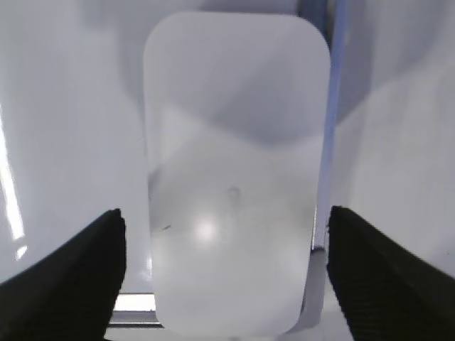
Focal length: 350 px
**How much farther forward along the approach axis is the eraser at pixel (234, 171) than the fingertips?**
Approximately 7mm

